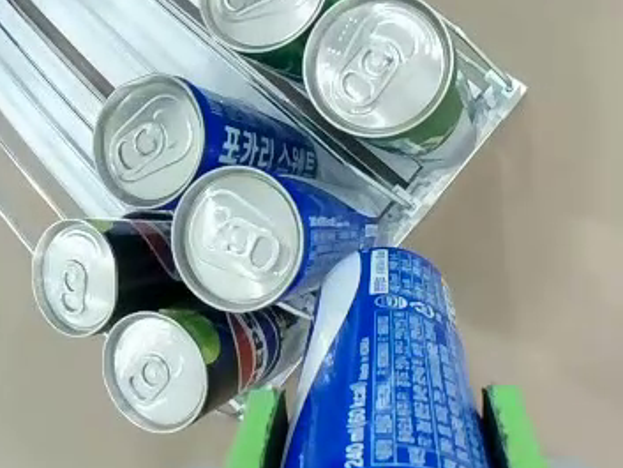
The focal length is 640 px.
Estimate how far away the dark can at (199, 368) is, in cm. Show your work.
Physical size ≈ 4.4 cm
Edge pixels: (199, 311), (199, 417)
Apparent size = 417 - 311 = 106 px
Distance = focal length * physical size / apparent size = 640 * 4.4 / 106 = 26.6 cm
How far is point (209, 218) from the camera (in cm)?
22.1
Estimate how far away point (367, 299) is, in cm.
17.7
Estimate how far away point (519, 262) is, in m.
0.341
